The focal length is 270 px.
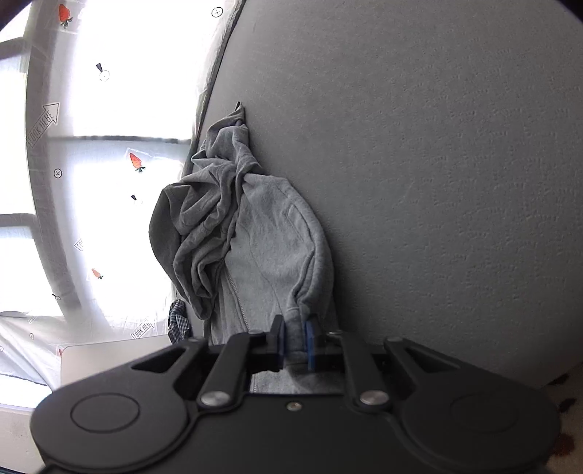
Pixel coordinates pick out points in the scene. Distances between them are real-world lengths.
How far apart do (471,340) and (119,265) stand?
3.482 feet

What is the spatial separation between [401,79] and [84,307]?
50.95 inches

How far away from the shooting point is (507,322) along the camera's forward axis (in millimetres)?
88

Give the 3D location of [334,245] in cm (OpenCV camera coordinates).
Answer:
(2.6, -0.6, 19.0)

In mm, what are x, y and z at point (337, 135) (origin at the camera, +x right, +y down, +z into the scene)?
(29, -87, 185)

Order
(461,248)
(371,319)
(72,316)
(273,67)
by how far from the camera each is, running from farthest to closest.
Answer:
1. (72,316)
2. (273,67)
3. (371,319)
4. (461,248)

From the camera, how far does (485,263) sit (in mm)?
99

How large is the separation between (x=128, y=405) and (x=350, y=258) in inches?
6.02

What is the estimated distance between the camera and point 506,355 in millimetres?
86

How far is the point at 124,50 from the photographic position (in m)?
0.398

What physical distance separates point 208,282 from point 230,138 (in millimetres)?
218

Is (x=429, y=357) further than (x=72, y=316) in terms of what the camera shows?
No

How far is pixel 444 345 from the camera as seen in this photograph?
11.6 centimetres

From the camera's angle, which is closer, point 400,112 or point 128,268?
point 400,112

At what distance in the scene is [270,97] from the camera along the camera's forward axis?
283 millimetres

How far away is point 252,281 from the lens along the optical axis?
27.2 centimetres

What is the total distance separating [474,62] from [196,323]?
72.8cm

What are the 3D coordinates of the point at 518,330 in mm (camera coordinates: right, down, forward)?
(94, 33, 83)

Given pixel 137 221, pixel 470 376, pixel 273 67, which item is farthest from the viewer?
pixel 137 221

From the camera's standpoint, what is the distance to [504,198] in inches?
3.53

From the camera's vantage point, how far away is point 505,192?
8.9cm

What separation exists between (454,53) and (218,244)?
13.85 inches

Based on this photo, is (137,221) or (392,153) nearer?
(392,153)
